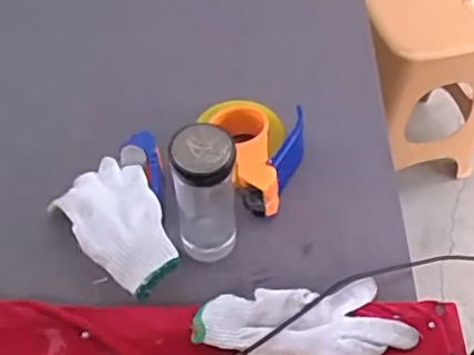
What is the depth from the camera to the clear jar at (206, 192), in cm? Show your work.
Edge pixels: (201, 122), (203, 262)
Real span parallel to the image plane ≈ 15.4 cm
Span in the image = √((203 - 201)² + (262 - 122)²) = 140 px
Focal length ≈ 630 px
Depth = focal length · real span / span in the image = 630 · 15.4 / 140 = 69.3 cm
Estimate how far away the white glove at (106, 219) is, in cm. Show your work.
Edge pixels: (81, 174), (163, 276)
Real span parallel to the image plane ≈ 14.9 cm
Span in the image = √((163 - 81)² + (276 - 174)²) = 131 px
Depth = focal length · real span / span in the image = 630 · 14.9 / 131 = 71.7 cm
